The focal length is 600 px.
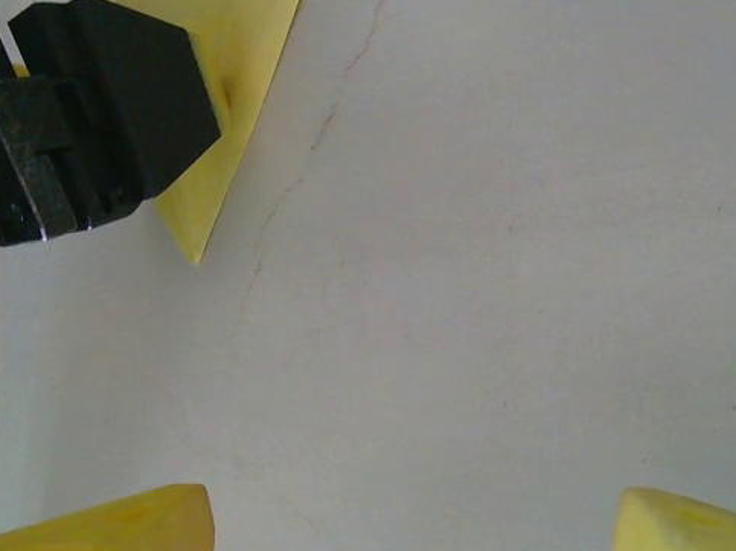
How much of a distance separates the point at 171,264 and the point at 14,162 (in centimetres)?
11.1

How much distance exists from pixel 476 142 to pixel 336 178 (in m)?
0.06

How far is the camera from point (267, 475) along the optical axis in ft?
0.77

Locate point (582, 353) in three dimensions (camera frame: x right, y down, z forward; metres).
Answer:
(0.057, 0.021, 0.154)

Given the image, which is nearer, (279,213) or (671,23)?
(671,23)

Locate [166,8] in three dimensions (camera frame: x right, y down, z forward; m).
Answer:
(-0.081, -0.109, 0.252)

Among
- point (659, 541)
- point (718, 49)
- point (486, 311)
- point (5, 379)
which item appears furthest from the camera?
point (5, 379)

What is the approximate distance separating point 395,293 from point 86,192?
0.10 m

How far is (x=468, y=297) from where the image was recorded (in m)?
0.18

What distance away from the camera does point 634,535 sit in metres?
0.08

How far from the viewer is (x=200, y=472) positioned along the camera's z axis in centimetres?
26.2

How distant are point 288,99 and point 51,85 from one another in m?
0.08

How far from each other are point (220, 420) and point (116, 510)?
175 mm

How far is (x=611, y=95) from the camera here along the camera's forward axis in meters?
0.15

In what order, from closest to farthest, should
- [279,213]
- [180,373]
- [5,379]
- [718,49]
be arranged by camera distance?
[718,49] → [279,213] → [180,373] → [5,379]

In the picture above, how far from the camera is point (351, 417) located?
0.21m

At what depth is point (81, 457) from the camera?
332 mm

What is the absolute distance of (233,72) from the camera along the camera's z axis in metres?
0.24

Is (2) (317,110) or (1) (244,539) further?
(1) (244,539)

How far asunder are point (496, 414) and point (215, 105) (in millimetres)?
150

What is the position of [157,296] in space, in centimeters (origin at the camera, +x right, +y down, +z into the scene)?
(-9.7, 1.0, 28.2)

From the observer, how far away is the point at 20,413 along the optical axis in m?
0.38

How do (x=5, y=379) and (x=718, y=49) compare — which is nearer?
(x=718, y=49)
